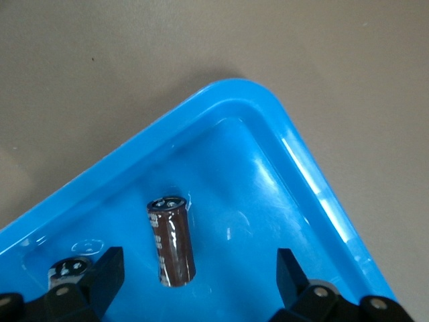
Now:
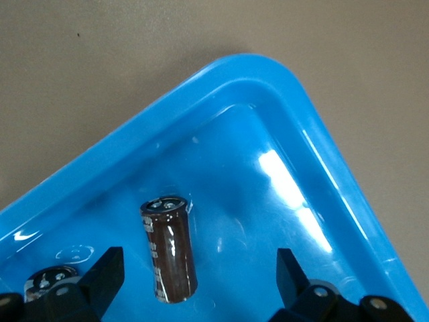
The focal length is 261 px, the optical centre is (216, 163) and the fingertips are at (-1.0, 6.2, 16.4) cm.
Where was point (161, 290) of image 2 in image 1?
[164, 276]
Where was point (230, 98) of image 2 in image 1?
[223, 113]
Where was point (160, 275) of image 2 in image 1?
[164, 263]
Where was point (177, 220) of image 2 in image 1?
[178, 217]
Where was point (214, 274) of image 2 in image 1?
[210, 262]
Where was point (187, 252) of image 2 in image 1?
[187, 243]
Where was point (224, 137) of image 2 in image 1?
[218, 146]
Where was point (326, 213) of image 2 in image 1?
[306, 213]
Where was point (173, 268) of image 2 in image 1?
[175, 257]
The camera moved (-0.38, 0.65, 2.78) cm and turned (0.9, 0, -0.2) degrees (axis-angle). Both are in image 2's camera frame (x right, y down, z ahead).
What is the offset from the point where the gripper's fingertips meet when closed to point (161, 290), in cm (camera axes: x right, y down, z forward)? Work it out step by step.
In image 1: (164, 276)
Lens distortion: small
With the camera's turn undone = (164, 276) rotated by (-0.9, 0, 0.2) degrees = (163, 281)
Parallax in y = 281 − 290 = -9 px, too small to triangulate
Depth by eye ≈ 15.9 cm
Right of the camera = (x − centre x) × depth / focal length = (161 − 216) × 15.9 / 261 = -3.4 cm
Down from the camera = (y − centre y) × depth / focal length = (290 − 163) × 15.9 / 261 = 7.7 cm
Offset = (right, down, depth) − fingertips = (-3.4, 7.7, 15.9) − (-1.0, 6.2, 16.4) = (-2.4, 1.5, -0.5) cm
Between the fingers? maybe
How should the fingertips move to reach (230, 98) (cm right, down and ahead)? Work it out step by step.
In image 1: (223, 113)
Lens distortion: small
With the camera's turn undone = (223, 113) rotated by (-0.9, 0, 0.2) degrees = (223, 117)
Parallax in y = 117 − 98 = 19 px
Pixels from centre = 117 − 163 = -46 px
Depth = (focal length × move down − pixels from centre × move ahead) / parallax = (261 × 0.65 − (-46) × 2.78) / 19 = (169.65 − (-127.88)) / 19 = 297.53 / 19 = 15.7 cm
Right of the camera = (x − centre x) × depth / focal length = (230 − 216) × 15.7 / 261 = 0.8 cm
Down from the camera = (y − centre y) × depth / focal length = (98 − 163) × 15.7 / 261 = -3.9 cm
Offset = (right, down, depth) − fingertips = (0.8, -3.9, 15.7) − (-1.0, 6.2, 16.4) = (1.8, -10.1, -0.7) cm
Between the fingers? no
